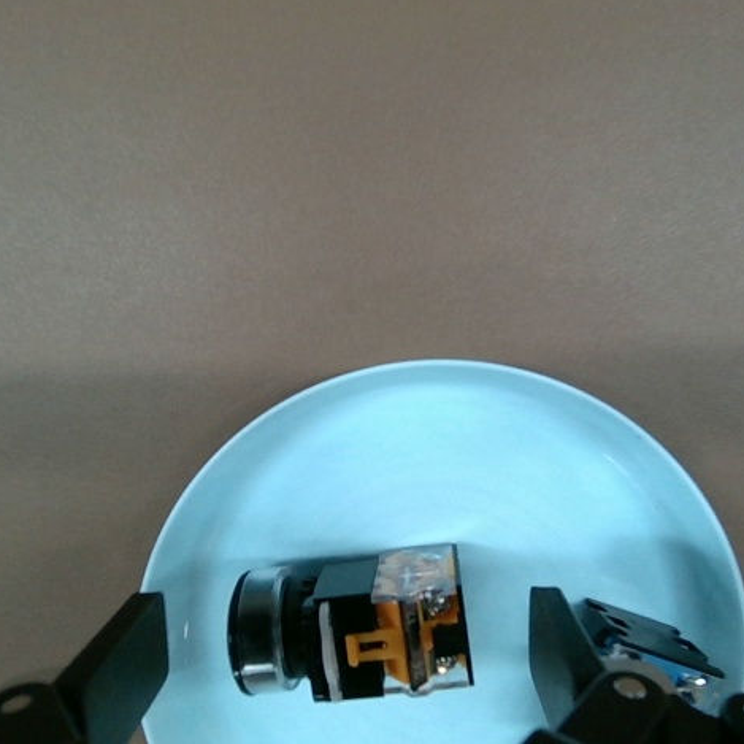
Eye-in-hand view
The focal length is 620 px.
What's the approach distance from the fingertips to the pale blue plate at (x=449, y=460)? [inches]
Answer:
About 1.4 inches.
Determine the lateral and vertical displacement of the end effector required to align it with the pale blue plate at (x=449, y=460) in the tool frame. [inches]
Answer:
Right: 1.1 inches / up: 1.2 inches.
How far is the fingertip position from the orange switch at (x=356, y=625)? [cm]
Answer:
About 0.9 centimeters.
